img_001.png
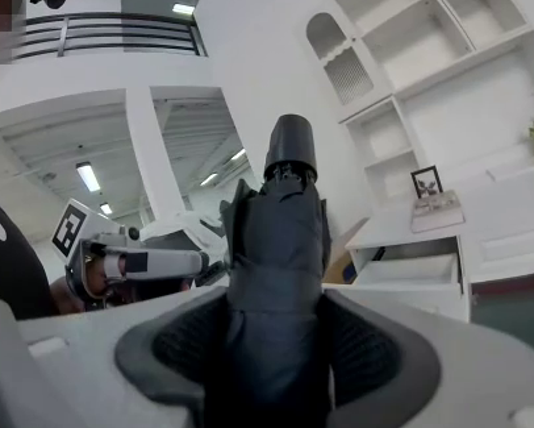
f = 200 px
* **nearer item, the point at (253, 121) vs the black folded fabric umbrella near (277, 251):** black folded fabric umbrella near (277, 251)
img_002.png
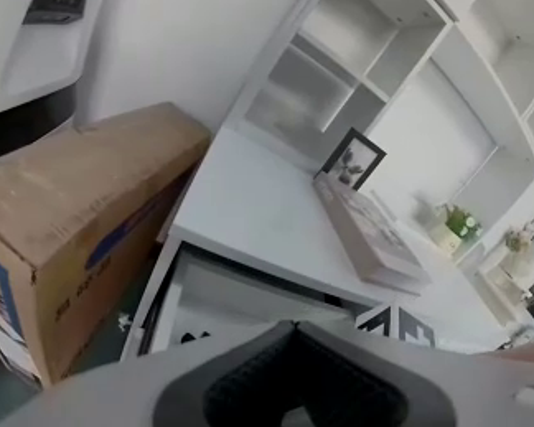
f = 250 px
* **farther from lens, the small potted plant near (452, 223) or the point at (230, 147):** small potted plant near (452, 223)
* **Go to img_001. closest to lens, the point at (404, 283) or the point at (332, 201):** point at (404, 283)
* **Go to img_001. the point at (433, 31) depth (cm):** 56.6
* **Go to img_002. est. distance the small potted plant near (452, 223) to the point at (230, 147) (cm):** 85.9
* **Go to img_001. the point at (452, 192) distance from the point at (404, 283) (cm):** 40.2
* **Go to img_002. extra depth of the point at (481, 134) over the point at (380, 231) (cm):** 35.8
